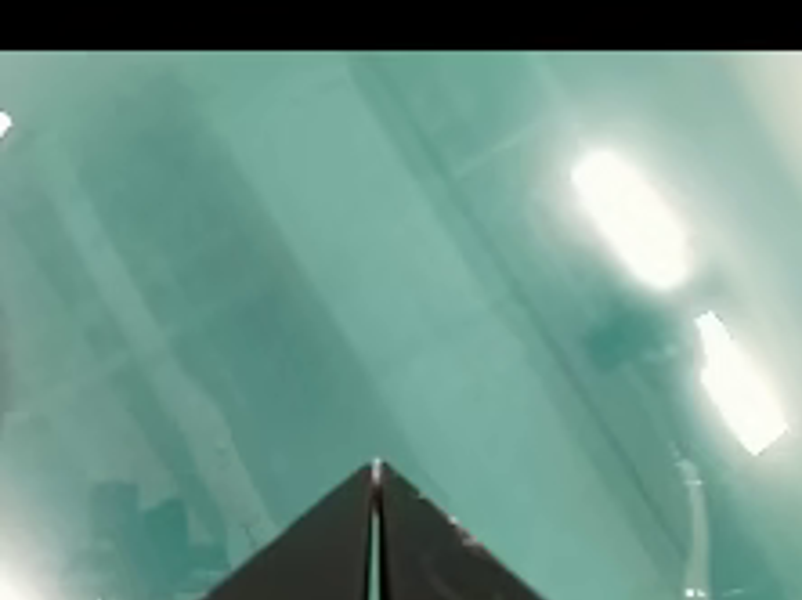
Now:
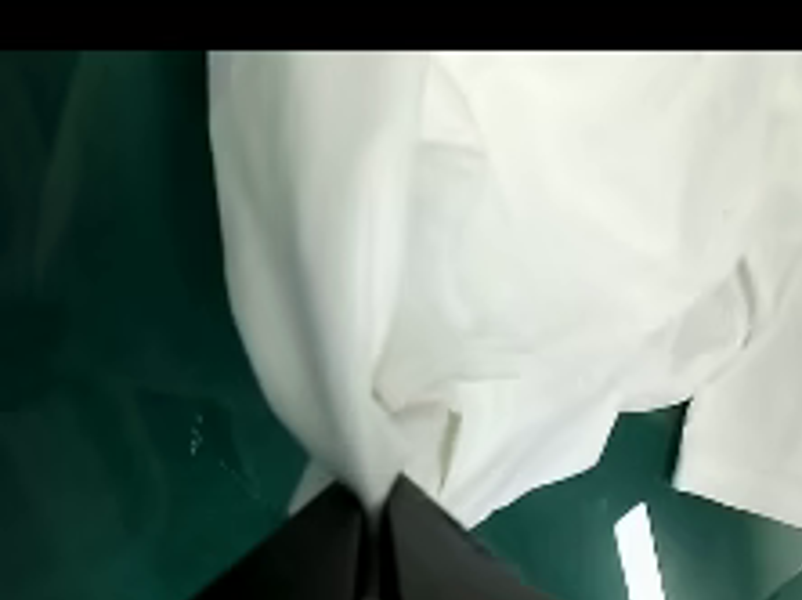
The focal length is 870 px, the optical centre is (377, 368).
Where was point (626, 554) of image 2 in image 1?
out of view
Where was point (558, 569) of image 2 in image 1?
out of view
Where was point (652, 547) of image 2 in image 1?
out of view
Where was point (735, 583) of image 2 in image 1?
out of view
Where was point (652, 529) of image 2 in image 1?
out of view
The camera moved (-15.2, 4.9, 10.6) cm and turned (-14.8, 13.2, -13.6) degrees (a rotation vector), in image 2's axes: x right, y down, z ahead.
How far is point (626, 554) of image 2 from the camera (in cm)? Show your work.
Match in image 1: out of view, so can't triangulate
Depth: about 42.6 cm
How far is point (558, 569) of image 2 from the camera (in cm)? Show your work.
Match in image 1: out of view, so can't triangulate
Depth: about 40.4 cm
